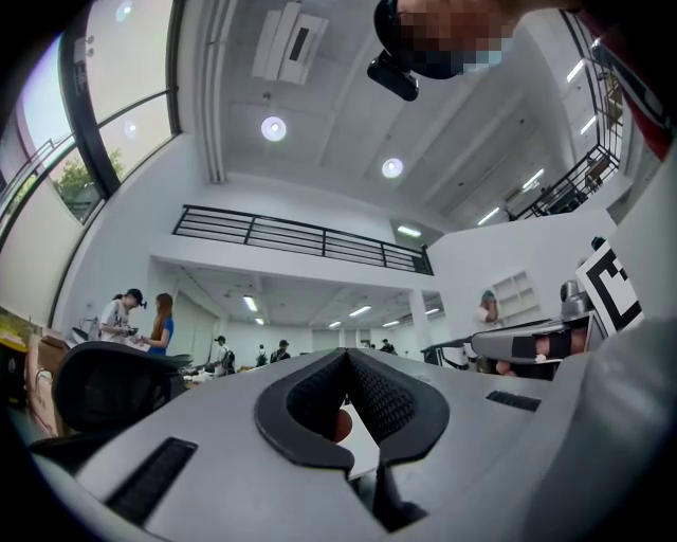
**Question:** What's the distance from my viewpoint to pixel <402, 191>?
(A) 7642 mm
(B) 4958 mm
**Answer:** (B) 4958 mm

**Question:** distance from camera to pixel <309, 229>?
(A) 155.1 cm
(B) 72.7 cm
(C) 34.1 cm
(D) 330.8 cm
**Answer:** (D) 330.8 cm

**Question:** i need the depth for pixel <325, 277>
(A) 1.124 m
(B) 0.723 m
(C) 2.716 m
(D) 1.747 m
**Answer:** (C) 2.716 m

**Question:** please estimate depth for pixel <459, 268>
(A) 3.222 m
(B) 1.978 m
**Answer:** (A) 3.222 m

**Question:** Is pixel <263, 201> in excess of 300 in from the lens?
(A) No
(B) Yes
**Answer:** (A) No

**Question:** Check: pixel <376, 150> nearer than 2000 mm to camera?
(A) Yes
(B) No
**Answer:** (B) No

